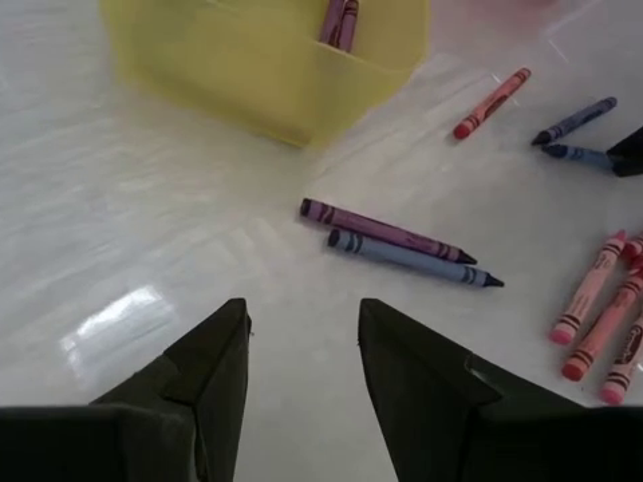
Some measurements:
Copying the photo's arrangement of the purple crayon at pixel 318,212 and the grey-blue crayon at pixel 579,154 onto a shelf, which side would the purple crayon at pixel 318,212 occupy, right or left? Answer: Left.
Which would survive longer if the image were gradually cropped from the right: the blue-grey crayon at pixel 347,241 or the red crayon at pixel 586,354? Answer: The blue-grey crayon.
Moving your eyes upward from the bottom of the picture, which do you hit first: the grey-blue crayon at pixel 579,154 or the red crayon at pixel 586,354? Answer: The red crayon.
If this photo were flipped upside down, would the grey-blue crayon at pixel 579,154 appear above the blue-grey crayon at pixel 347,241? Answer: No.
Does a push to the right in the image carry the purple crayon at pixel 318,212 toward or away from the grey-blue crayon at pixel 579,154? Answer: Toward.
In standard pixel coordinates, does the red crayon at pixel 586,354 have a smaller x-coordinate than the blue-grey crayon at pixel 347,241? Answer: No.
